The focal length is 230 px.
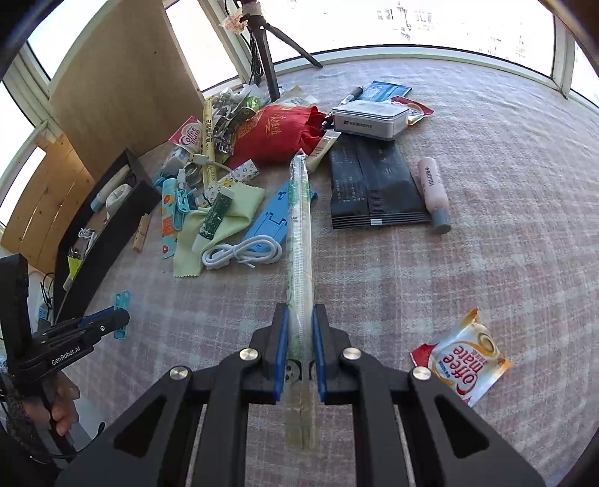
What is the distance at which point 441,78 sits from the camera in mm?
264

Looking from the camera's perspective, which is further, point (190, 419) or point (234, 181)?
point (234, 181)

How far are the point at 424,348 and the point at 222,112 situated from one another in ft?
1.545

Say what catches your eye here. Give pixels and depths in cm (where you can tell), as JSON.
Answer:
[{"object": "red pouch", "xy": [281, 131], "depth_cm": 21.6}, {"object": "pink tube", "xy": [434, 191], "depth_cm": 15.7}, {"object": "Coffee mate sachet", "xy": [468, 360], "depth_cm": 10.7}, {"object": "white cable", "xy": [240, 255]}]

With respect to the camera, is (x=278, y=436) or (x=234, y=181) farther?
(x=234, y=181)

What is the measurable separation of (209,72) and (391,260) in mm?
602

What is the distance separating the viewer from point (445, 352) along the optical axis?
0.380 feet

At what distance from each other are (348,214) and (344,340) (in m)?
0.109

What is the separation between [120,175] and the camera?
40.9 cm

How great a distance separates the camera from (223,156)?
268 mm

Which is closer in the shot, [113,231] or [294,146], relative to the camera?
[294,146]

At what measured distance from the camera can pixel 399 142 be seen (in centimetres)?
21.4

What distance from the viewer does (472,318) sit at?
0.391 feet

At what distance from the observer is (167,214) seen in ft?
0.809

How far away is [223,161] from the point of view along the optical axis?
0.267 m

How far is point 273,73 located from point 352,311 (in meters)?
0.365

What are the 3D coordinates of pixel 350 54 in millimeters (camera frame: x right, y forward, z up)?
(109, 355, 420)

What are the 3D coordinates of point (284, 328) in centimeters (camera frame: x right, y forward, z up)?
(-0.7, 9.7, -3.4)
